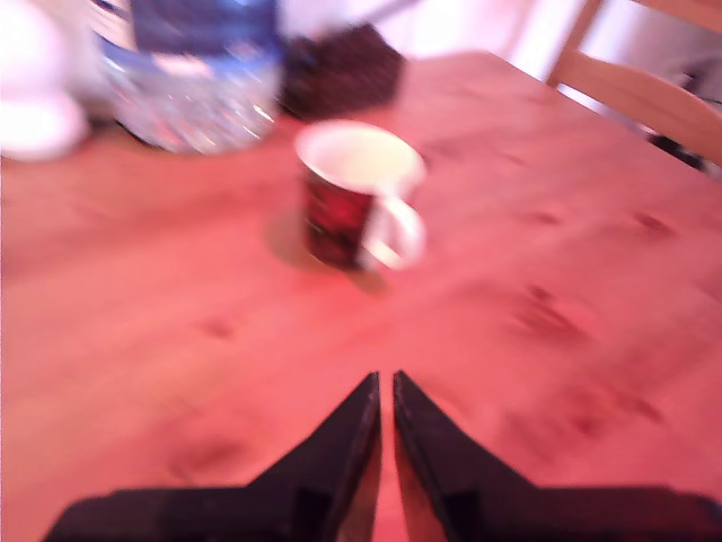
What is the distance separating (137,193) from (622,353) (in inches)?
15.03

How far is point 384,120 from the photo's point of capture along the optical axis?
56.4cm

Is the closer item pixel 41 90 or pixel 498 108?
pixel 41 90

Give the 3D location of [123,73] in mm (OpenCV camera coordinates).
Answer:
(-190, -159, 415)

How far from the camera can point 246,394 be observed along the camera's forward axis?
292mm

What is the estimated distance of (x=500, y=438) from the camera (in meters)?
0.29

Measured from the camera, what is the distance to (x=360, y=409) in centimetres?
10.8

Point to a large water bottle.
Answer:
(186, 85)

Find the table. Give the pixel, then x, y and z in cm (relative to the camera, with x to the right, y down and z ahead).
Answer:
(586, 339), at (15.9, 4.8, 36.2)

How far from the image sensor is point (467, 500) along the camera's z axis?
0.06 m

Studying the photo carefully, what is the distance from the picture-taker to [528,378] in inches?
12.95

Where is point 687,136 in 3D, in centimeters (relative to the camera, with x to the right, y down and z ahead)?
(45.9, -19.0, 72.1)

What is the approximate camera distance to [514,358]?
0.34 metres

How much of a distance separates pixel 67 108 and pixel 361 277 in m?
0.29

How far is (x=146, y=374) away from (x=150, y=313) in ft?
0.15

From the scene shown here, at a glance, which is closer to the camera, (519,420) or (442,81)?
(519,420)

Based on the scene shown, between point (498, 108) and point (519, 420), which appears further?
point (498, 108)

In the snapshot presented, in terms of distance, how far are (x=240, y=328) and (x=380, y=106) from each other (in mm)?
358

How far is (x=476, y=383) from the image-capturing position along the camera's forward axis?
1.050ft
